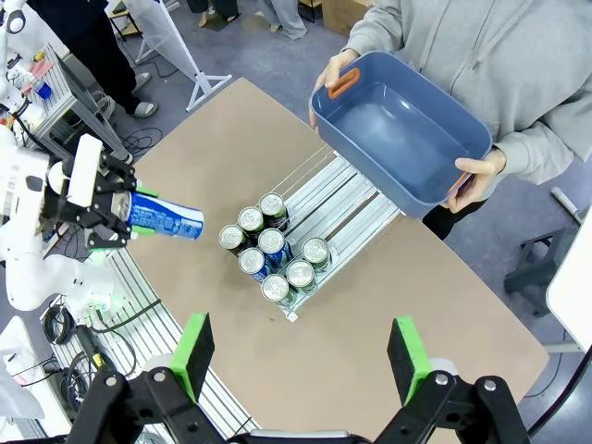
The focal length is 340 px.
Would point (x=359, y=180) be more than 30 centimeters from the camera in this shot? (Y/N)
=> Y
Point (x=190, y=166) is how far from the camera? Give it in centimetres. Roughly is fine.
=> 89
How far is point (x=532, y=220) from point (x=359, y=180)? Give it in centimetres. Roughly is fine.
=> 146
